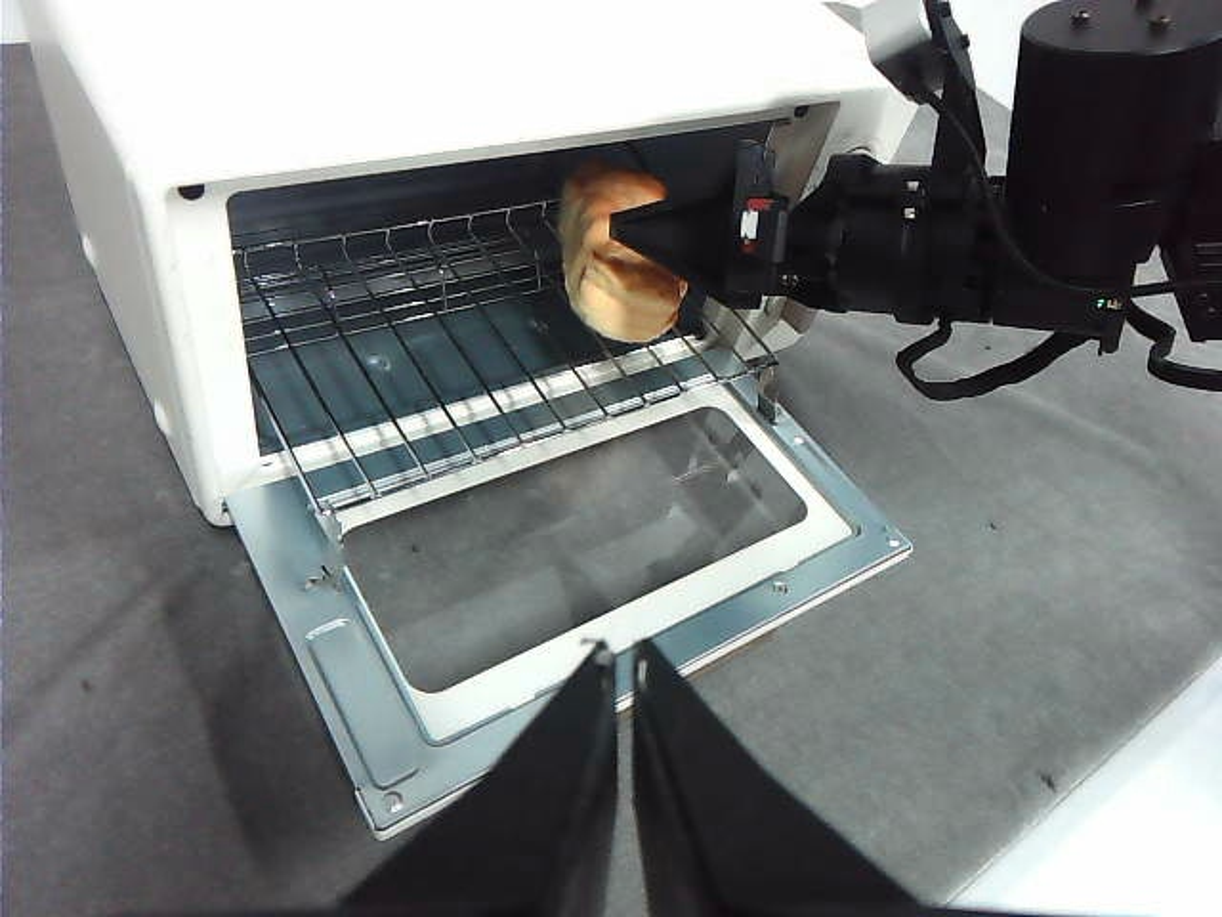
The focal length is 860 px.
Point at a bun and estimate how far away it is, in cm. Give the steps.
Location: (606, 268)
Endpoints: (597, 163), (639, 343)
Size in the image = √((639 - 597)² + (343 - 163)²) = 185 px
Real size ≈ 8.8 cm
Depth = focal length · real size / size in the image = 860 · 8.8 / 185 = 40.9 cm
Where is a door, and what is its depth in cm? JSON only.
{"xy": [571, 572], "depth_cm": 43.7}
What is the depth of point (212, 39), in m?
0.30
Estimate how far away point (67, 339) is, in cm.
45.8
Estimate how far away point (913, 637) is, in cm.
46.1
